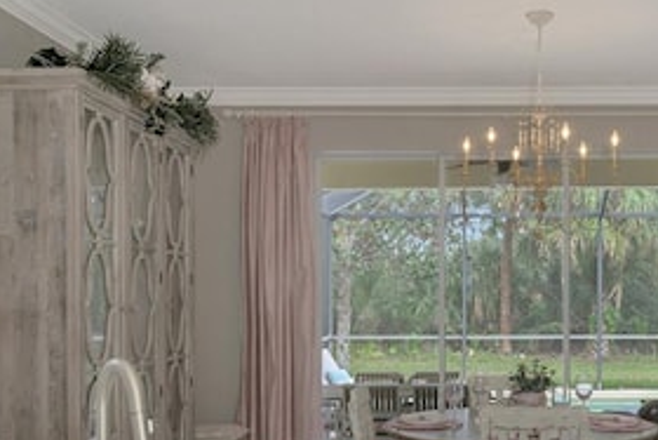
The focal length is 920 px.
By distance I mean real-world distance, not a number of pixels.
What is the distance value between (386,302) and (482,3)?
267cm

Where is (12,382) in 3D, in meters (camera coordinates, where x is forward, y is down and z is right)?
(3.83, 0.66, -1.25)

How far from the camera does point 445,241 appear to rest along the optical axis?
6256 millimetres

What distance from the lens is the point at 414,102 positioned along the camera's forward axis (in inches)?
238

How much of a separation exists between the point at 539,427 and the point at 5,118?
8.16 ft

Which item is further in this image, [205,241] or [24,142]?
[205,241]

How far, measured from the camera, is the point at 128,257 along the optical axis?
4.36 m

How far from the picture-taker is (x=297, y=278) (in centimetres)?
606

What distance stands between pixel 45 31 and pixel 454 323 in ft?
10.2

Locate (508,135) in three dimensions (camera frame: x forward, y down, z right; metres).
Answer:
(6.10, -0.56, 1.21)

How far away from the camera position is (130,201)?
445cm

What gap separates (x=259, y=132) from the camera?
6180 millimetres

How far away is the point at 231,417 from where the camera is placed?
6141mm

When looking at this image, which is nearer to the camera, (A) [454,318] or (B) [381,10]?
(B) [381,10]

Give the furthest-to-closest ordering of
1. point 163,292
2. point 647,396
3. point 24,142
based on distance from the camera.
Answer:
point 647,396 > point 163,292 > point 24,142

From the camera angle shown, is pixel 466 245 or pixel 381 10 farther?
pixel 466 245

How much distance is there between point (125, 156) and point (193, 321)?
168 centimetres

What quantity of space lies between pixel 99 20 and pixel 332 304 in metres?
2.53

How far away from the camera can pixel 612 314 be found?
6.09m

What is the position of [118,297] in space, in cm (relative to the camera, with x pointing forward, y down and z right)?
(423, 35, -92)

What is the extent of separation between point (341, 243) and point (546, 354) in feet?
5.25

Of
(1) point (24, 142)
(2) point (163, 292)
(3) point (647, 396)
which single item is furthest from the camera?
(3) point (647, 396)

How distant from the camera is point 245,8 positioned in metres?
4.38
